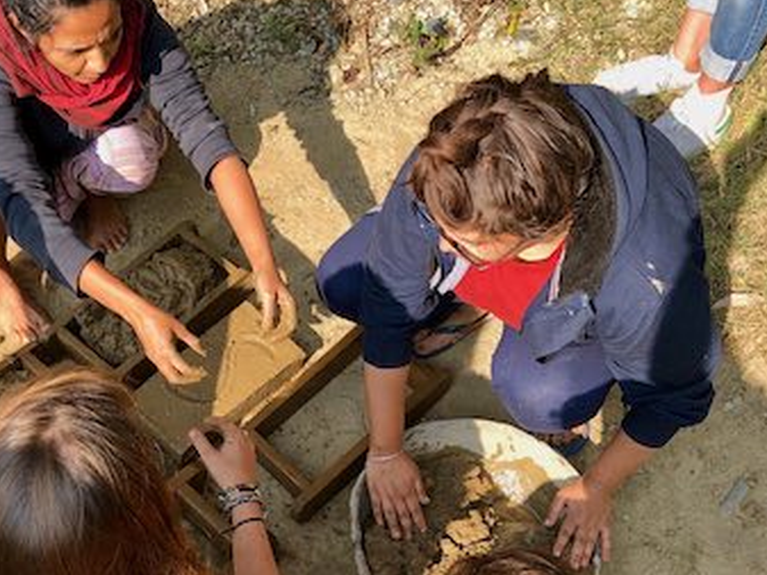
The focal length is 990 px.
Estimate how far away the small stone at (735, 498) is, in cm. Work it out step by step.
Edges: (748, 479), (724, 512)
Real size ~ 12.0 cm
Apparent size = sqrt((748 - 724)**2 + (512 - 479)**2) = 41 px
Depth = focal length * real size / apparent size = 990 * 12.0 / 41 = 289.8 cm
